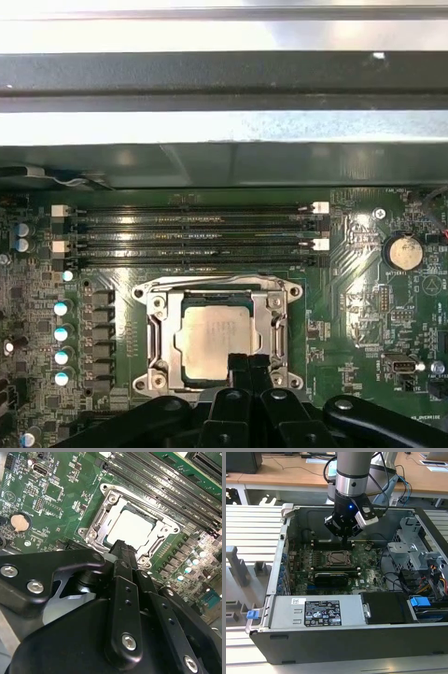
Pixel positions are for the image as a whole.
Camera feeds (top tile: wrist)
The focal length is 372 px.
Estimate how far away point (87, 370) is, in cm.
22.3
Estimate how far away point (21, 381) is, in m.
0.221
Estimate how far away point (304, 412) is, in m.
0.103
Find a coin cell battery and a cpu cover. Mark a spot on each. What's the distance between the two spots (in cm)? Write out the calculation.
Coin cell battery: pixel (404, 250), depth: about 22.0 cm
Cpu cover: pixel (162, 328), depth: about 21.8 cm
Gap across the image: about 15.1 cm
Depth gap = 22.0 - 21.8 = 0.2 cm
Total distance = sqrt(gap across the image^2 + depth gap^2) = sqrt(15.1^2 + 0.2^2) = 15.1 cm
